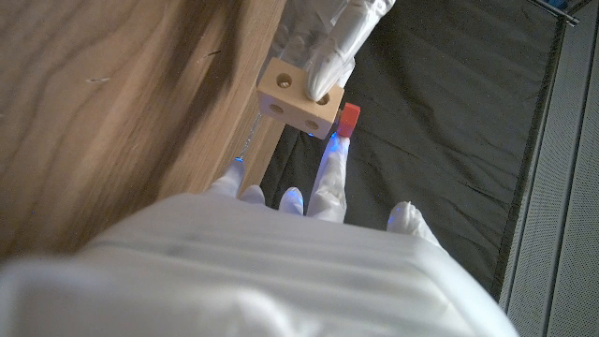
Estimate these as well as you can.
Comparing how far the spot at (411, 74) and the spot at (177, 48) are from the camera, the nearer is the spot at (177, 48).
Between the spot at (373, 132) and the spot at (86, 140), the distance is 683 millimetres.
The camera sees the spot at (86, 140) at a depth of 128 millimetres.
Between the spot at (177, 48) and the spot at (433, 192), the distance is 748 millimetres.
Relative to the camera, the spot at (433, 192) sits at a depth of 679 millimetres.
